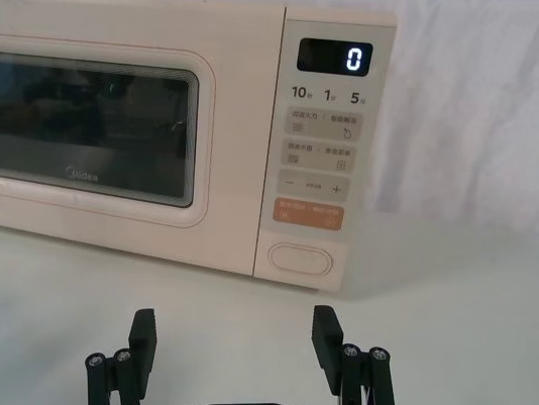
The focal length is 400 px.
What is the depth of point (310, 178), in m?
0.329
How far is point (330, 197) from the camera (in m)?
0.331
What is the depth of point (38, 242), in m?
0.427
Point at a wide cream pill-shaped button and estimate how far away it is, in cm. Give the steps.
Position in the image: (302, 259)
Opposite edges: (268, 254), (332, 263)
Apparent size = √((332 − 268)² + (263 − 254)²) = 65 px
Actual size ≈ 5.7 cm
Depth = focal length × actual size / apparent size = 400 × 5.7 / 65 = 35.1 cm
